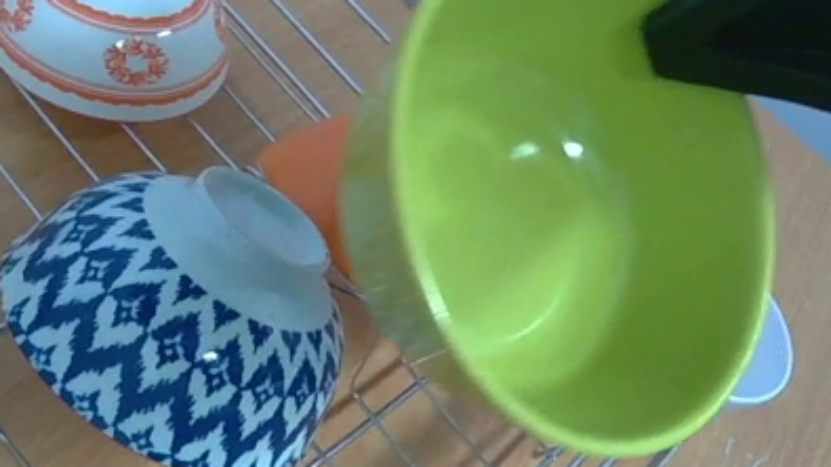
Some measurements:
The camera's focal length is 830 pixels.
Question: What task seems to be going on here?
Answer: Moving bowls on or off a wire rack

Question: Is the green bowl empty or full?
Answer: Empty

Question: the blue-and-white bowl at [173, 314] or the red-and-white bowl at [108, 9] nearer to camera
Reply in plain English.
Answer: Of the blue-and-white bowl at [173, 314] and the red-and-white bowl at [108, 9], the shallower in depth is the blue-and-white bowl.

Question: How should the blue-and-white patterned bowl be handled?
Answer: Grip it gently but firmly and avoid knocking it against other things, as it looks breakable.

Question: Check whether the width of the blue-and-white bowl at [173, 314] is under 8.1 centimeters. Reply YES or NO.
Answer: NO.

